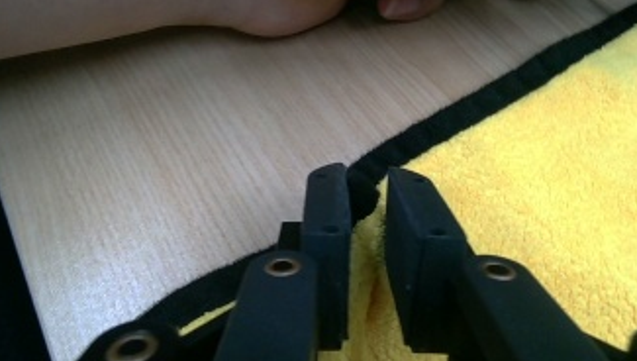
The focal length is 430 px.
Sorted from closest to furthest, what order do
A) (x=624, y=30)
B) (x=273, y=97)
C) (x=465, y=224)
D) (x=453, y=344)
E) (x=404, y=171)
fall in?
1. (x=453, y=344)
2. (x=404, y=171)
3. (x=465, y=224)
4. (x=273, y=97)
5. (x=624, y=30)

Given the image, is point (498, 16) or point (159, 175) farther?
point (498, 16)

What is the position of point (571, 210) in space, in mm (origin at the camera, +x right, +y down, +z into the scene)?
(73, 9, 121)

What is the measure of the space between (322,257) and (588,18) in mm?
159

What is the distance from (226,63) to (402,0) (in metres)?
0.065

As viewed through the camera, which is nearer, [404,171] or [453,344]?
[453,344]

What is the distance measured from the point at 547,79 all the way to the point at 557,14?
0.124 ft

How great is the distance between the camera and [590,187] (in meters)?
0.125

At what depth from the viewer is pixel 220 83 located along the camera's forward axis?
14.3cm

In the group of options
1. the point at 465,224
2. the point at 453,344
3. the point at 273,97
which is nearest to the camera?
the point at 453,344

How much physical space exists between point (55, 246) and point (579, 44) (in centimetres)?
18.4

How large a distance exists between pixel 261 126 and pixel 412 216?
70 millimetres

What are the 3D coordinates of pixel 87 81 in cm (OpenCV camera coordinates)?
(-7.6, -3.2, 14.1)

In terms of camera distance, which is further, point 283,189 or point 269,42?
point 269,42

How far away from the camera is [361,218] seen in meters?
0.099

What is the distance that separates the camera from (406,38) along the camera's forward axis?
156 millimetres

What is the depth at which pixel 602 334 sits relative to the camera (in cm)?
10.0

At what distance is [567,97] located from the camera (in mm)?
143

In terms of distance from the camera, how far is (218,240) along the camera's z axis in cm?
11.4

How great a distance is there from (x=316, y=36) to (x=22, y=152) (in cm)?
10.1

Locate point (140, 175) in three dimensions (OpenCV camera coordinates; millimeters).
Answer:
(-51, -1, 123)

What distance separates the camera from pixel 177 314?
101 mm

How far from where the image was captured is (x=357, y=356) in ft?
0.284
